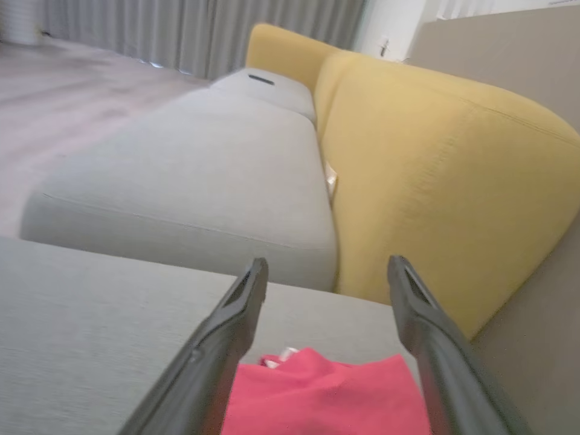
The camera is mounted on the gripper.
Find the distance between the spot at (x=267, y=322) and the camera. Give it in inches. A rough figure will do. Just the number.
13
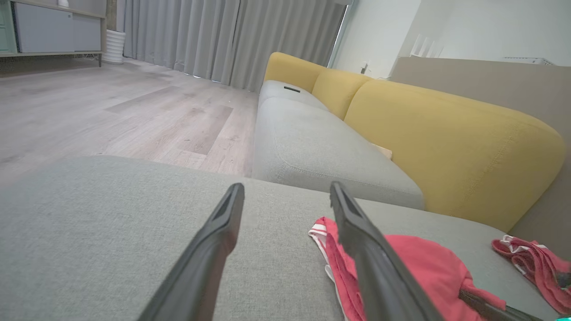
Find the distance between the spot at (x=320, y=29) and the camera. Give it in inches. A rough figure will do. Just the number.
129
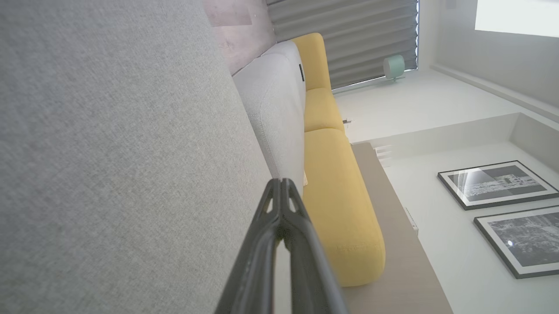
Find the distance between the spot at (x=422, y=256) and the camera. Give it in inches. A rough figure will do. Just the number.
40
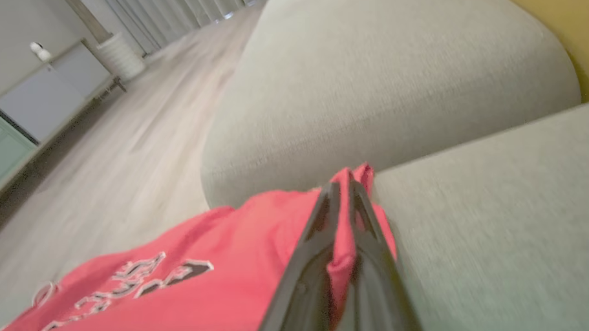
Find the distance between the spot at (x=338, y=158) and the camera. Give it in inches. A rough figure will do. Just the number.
17
